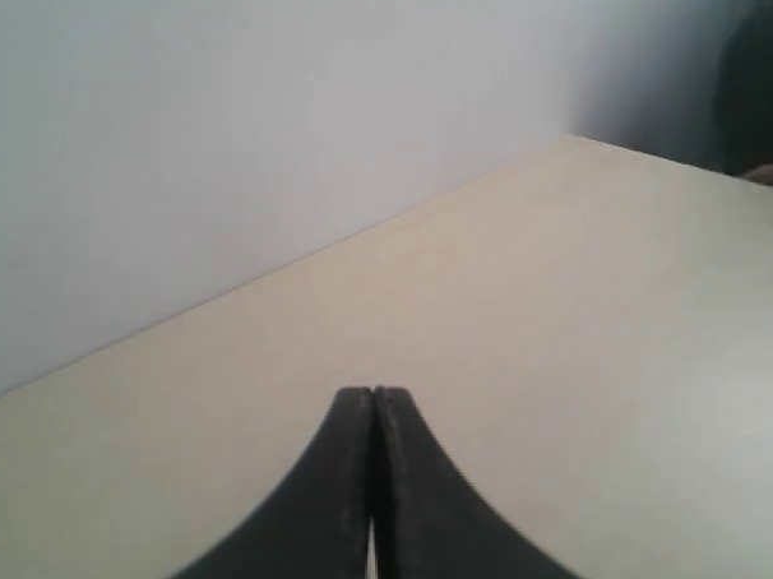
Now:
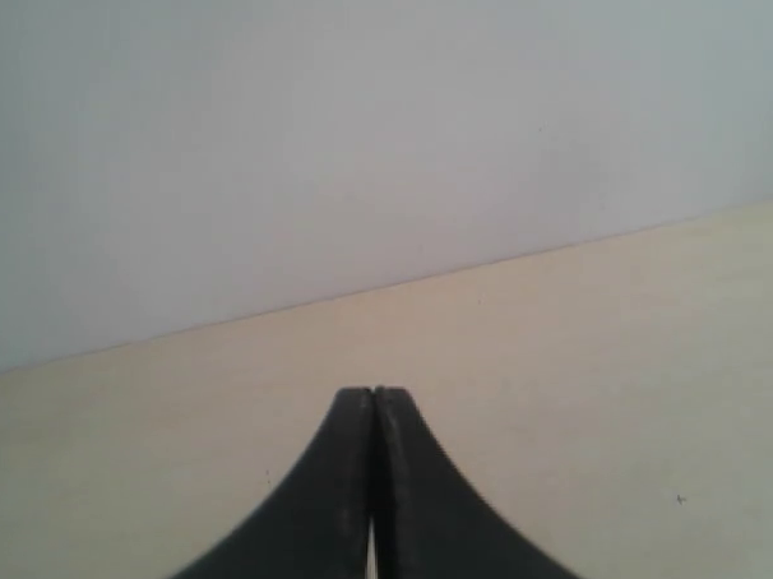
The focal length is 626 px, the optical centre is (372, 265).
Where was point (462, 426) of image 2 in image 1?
[203, 511]
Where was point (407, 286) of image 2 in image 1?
[125, 348]
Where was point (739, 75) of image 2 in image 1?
[419, 79]
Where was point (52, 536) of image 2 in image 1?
out of view
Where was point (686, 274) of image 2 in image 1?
[408, 276]
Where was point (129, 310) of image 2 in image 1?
out of view
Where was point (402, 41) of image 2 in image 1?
[47, 71]
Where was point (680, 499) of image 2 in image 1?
hidden
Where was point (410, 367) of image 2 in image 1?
[135, 453]
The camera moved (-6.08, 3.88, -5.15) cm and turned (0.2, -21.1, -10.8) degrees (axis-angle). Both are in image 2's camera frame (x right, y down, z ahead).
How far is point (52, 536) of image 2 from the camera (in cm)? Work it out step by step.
Same point in image 1: out of view, so can't triangulate
Depth by eye ≈ 51.1 cm
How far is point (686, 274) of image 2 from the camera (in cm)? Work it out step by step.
Same point in image 1: (408, 276)
Lens distortion: small
With the camera's turn undone = (408, 276) rotated by (-0.2, 21.1, 10.8) degrees = (651, 310)
Shift in y = 310 − 274 = 36 px
Pixels from centre = 310 − 265 = 45 px
Depth = (focal length × move down − pixels from centre × move ahead) ÷ shift = (626 × 3.88 − 45 × (-5.15)) ÷ 36 = (2428.88 − (-231.75)) ÷ 36 = 2660.63 ÷ 36 = 73.9 cm
